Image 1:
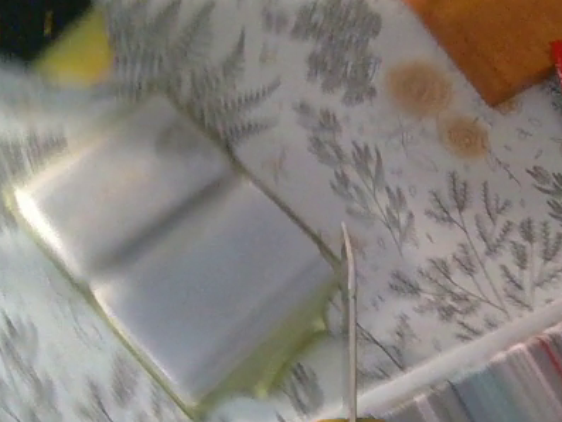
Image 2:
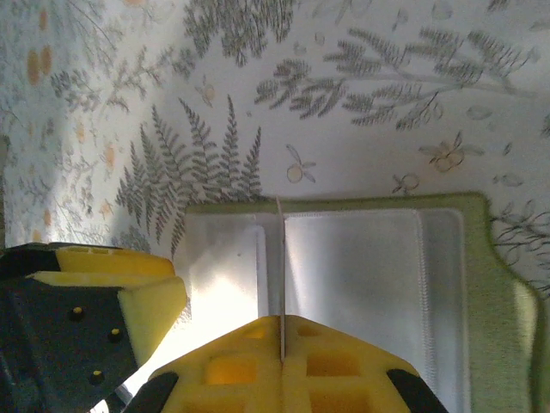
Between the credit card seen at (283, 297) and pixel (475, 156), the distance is 91 mm.
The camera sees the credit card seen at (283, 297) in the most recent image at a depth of 145 mm.
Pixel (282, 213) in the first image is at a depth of 292 mm.
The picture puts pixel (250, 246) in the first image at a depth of 285 mm.
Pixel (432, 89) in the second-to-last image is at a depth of 334 mm.
